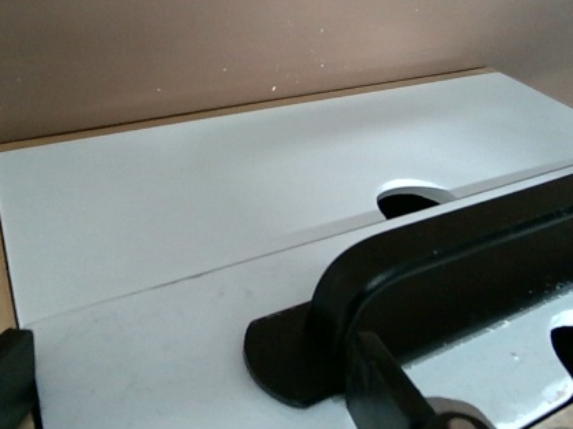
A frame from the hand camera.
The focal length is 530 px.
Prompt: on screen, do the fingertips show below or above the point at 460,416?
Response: Above.

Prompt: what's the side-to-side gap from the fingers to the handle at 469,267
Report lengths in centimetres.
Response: 9.4 centimetres right.

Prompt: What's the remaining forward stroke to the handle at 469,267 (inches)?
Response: 0.8 inches.

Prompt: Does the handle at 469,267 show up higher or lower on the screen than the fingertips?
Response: Higher.

